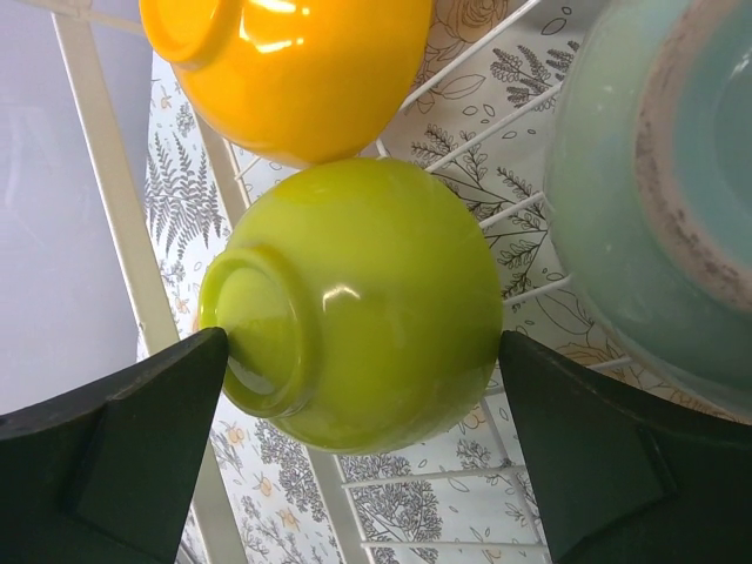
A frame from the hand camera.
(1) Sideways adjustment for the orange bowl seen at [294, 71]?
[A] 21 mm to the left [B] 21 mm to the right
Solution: A
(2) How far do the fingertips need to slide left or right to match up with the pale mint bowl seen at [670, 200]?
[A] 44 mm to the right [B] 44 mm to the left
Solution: A
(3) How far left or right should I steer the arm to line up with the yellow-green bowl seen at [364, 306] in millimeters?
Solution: 1 mm to the right
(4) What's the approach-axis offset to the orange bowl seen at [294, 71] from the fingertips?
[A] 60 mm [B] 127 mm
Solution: A
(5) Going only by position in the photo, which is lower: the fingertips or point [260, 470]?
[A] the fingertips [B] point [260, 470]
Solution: B
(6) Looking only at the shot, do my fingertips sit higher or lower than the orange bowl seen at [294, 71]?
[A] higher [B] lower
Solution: B
